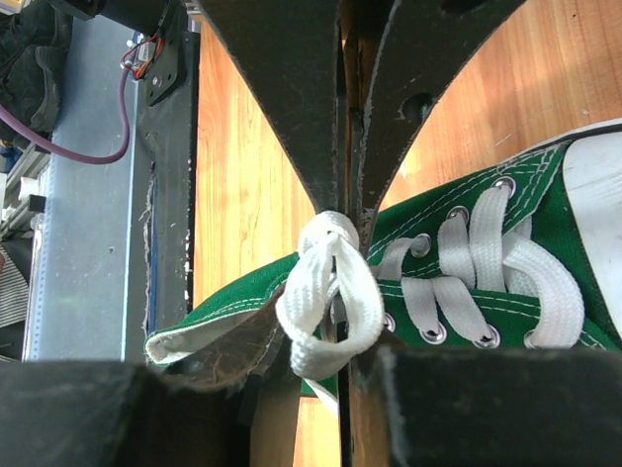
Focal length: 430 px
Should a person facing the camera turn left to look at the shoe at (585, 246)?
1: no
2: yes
2
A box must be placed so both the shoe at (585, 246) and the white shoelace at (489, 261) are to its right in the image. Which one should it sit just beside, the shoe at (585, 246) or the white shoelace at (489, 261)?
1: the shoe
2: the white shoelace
2
